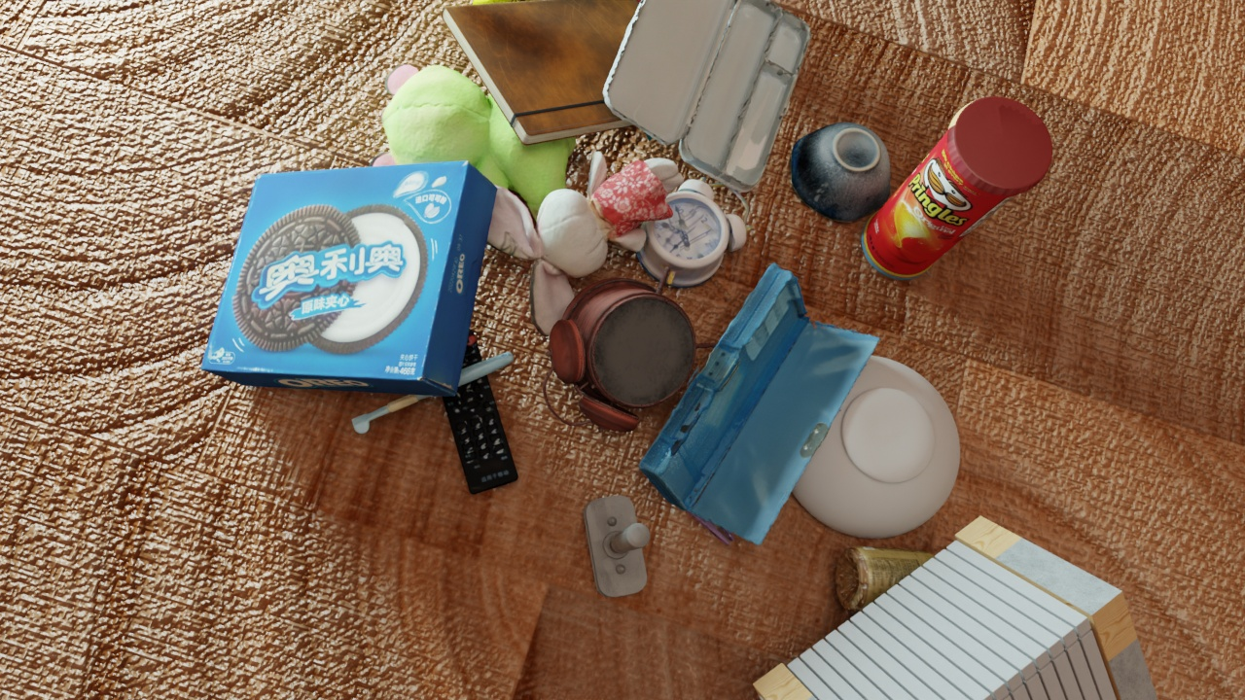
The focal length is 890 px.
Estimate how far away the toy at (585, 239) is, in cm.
82.2
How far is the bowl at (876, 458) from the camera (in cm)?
83.2
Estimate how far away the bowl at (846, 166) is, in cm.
91.5
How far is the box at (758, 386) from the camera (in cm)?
79.8
